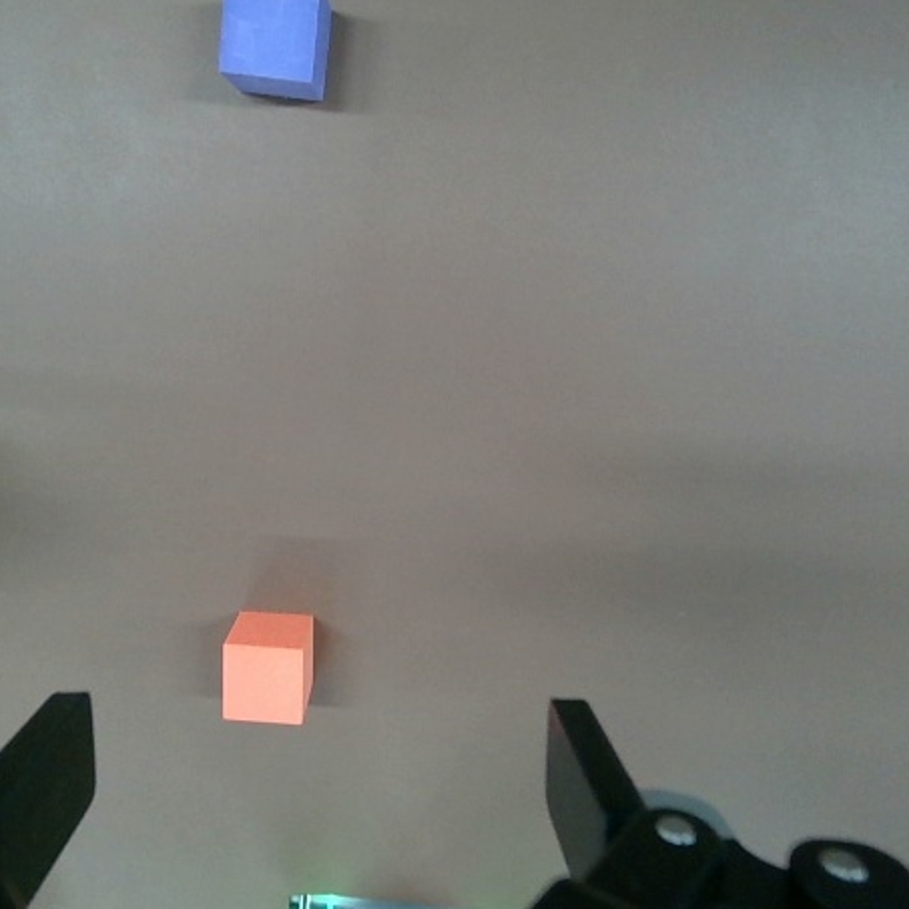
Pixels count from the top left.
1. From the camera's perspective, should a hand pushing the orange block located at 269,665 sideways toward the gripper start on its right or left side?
left
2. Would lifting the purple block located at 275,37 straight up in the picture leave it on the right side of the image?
no
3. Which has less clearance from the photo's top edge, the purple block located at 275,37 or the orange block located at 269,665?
the purple block
